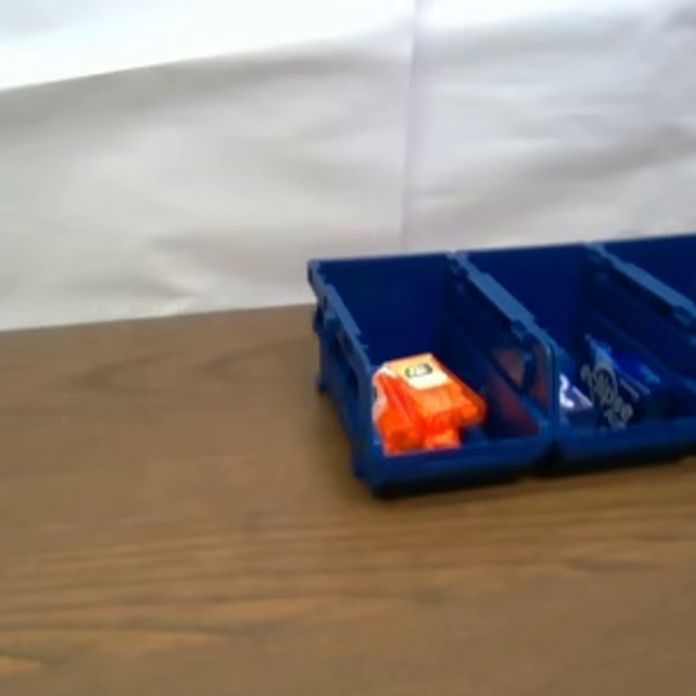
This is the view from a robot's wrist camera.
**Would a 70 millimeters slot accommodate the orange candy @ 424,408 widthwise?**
Yes.

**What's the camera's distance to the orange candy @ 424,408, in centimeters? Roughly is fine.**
41 centimeters.

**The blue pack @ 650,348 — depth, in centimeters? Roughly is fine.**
Roughly 45 centimeters.

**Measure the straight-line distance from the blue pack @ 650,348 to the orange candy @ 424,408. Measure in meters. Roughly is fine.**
About 0.15 meters.

